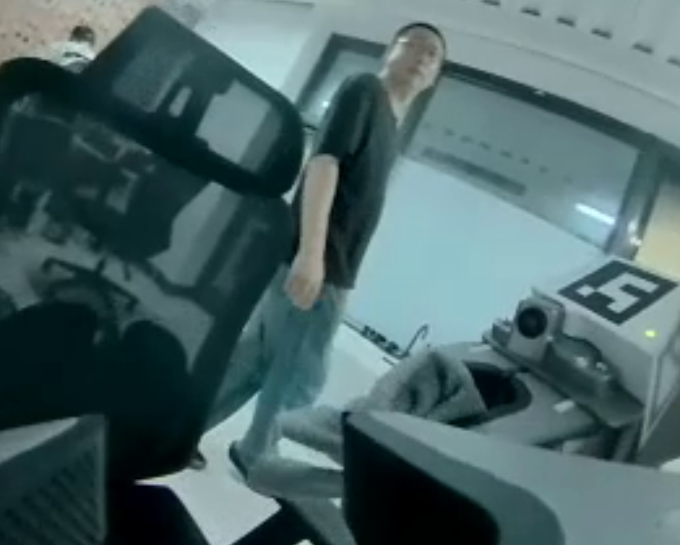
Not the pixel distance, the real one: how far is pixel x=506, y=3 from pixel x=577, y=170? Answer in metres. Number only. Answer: 1.21
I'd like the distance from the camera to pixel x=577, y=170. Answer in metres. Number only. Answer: 2.65
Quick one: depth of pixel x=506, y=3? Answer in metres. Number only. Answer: 2.33
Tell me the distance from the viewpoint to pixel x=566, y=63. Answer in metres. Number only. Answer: 2.35
